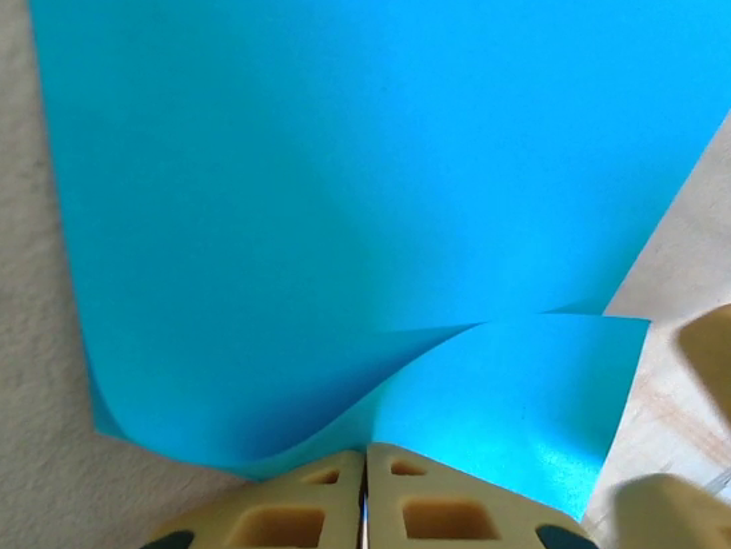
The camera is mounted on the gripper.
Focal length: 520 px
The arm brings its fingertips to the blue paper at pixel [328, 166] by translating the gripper 0.1 inches left, 2.3 inches up and 0.5 inches back.
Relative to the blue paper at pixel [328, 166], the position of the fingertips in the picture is lower.
